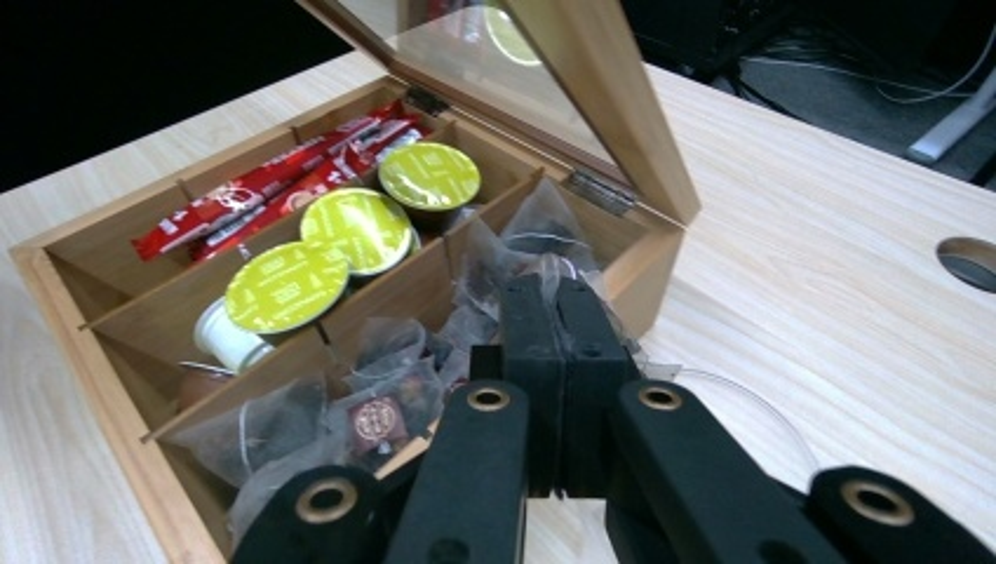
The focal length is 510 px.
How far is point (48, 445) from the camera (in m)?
0.257
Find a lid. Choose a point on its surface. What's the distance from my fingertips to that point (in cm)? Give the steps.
Where the fingertips would meet: at (537, 311), depth ≈ 11.2 cm
Lid: at (287, 285), depth ≈ 21.3 cm
Ahead = object depth − fingertip depth = 21.3 − 11.2 = 10.1 cm
Right of the fingertips ≈ -9.6 cm
Down from the fingertips ≈ -0.5 cm
Total distance = √(ahead² + right² + down²) = √(10.1² + (-9.6)² + (-0.5)²) = 13.9 cm
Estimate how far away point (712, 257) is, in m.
0.328
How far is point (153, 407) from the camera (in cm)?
21.2
